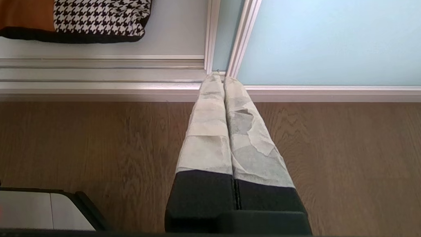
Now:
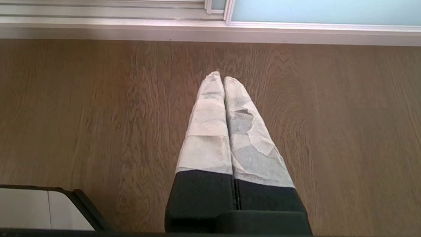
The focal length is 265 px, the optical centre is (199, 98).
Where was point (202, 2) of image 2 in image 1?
[201, 60]
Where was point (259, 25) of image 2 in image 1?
[265, 88]
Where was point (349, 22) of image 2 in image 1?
[365, 84]
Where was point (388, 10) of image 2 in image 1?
[410, 74]
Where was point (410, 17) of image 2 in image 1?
out of view
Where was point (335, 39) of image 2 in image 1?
[348, 97]
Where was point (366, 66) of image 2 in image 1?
[383, 127]
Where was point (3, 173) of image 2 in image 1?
out of view
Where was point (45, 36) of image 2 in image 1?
[31, 99]
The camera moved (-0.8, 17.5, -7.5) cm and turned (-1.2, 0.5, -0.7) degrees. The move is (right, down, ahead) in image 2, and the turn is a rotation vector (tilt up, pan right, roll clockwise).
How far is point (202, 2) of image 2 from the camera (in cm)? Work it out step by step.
Match in image 1: (201, 60)
Lens distortion: small
Without the rotation = (201, 60) rotated by (1.2, -0.5, 0.7) degrees = (199, 54)
Shift in y = 54 - 2 = 52 px
Pixels from centre = 54 - 98 = -44 px
Depth = (focal length * move down - pixels from centre * move ahead) / shift = (265 * 17.5 - (-44) * (-7.5)) / 52 = (4637.5 - 330) / 52 = 4307.5 / 52 = 82.8 cm
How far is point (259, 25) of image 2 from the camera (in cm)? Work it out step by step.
Match in image 1: (265, 88)
Lens distortion: small
Without the rotation = (265, 88) rotated by (1.2, -0.5, 0.7) degrees = (263, 83)
Shift in y = 83 - 25 = 58 px
Pixels from centre = 83 - 98 = -15 px
Depth = (focal length * move down - pixels from centre * move ahead) / shift = (265 * 17.5 - (-15) * (-7.5)) / 58 = (4637.5 - 112.5) / 58 = 4525 / 58 = 78.0 cm
